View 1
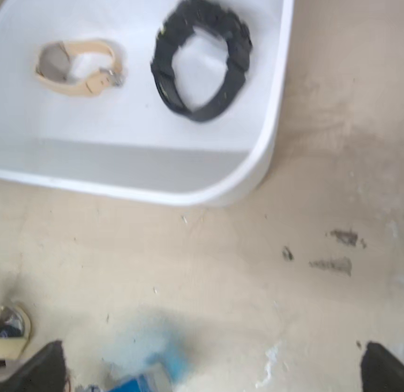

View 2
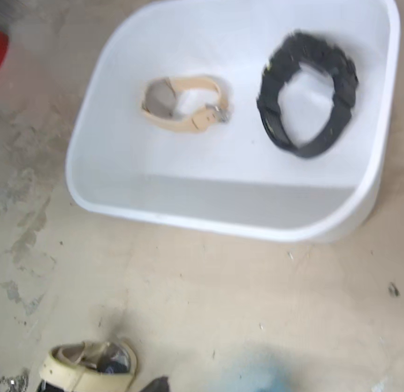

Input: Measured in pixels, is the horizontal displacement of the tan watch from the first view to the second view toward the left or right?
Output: right
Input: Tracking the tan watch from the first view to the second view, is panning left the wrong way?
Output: yes
